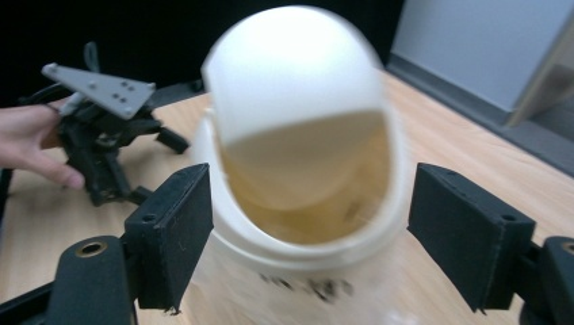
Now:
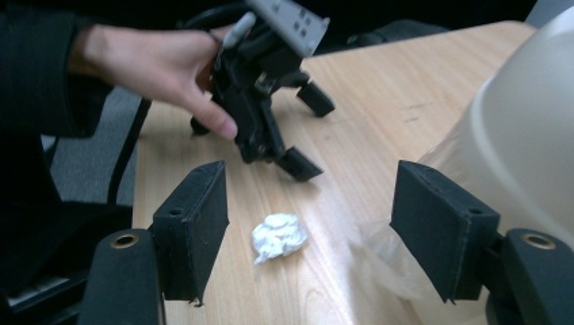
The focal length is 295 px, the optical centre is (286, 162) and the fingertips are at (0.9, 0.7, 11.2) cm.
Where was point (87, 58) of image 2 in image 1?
out of view
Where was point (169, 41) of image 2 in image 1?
[6, 117]
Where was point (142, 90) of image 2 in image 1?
out of view
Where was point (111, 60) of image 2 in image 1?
out of view
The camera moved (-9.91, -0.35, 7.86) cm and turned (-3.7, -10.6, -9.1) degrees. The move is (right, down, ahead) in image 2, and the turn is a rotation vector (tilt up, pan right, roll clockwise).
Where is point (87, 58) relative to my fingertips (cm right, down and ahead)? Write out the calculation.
Same point in image 1: out of view, so can't triangulate
Estimated depth ~ 20.5 cm
Right of the camera ~ -14.0 cm
Down from the camera ~ -7.3 cm
Offset = (right, down, depth) - fingertips = (-14.0, -7.3, 20.5) - (0.9, 0.7, 11.2) = (-14.9, -8.0, 9.3) cm
Between the fingers? no
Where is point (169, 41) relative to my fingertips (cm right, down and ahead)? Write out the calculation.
Same point in image 1: (6, 117)
Lens distortion: small
With the camera's turn undone = (6, 117) rotated by (3.7, 10.6, 9.1) degrees = (102, 70)
Shift in x = 102 - 169 = -67 px
Pixels from centre = 102 - 286 = -184 px
Depth = (focal length * move right - pixels from centre * move ahead) / shift = (295 * (-9.91) - (-184) * 7.86) / (-67) = (-2923.45 - (-1446.24)) / (-67) = -1477.21 / (-67) = 22.0 cm
Right of the camera = (x - centre x) * depth / focal length = (169 - 286) * 22.0 / 295 = -8.7 cm
Down from the camera = (y - centre y) * depth / focal length = (41 - 162) * 22.0 / 295 = -9.0 cm
Offset = (right, down, depth) - fingertips = (-8.7, -9.0, 22.0) - (0.9, 0.7, 11.2) = (-9.6, -9.7, 10.8) cm
Between the fingers? no
